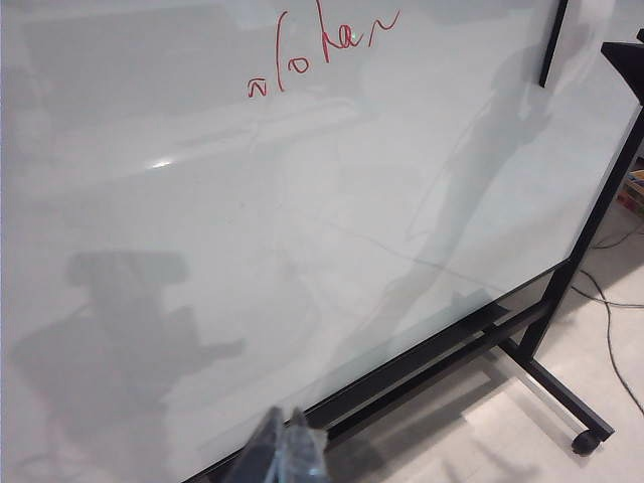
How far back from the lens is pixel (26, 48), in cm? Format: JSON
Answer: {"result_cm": 22.4}
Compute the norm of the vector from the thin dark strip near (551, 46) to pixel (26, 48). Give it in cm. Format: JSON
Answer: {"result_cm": 46.1}
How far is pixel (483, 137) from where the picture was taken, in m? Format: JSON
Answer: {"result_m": 0.486}
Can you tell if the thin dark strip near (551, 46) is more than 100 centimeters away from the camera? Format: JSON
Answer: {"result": false}
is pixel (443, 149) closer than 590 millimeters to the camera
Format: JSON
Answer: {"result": true}
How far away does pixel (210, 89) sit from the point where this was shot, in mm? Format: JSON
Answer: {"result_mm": 287}
